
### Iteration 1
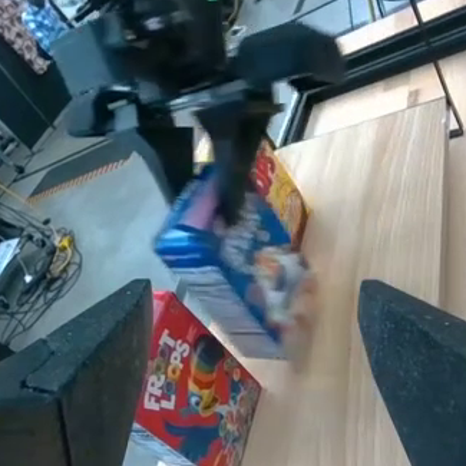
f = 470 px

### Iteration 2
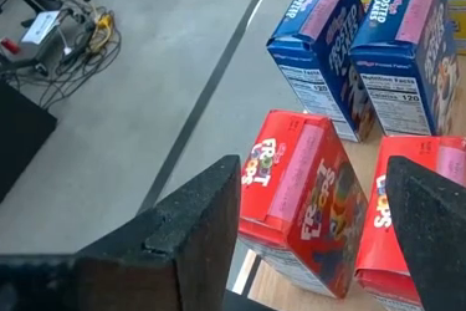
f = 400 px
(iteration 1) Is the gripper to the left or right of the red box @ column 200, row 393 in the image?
right

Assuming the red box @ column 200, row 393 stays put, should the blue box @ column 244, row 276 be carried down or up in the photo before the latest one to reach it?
down

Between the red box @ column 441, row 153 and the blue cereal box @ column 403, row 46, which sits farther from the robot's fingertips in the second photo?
blue cereal box

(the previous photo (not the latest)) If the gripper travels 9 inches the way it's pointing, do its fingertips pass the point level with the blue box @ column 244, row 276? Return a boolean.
true

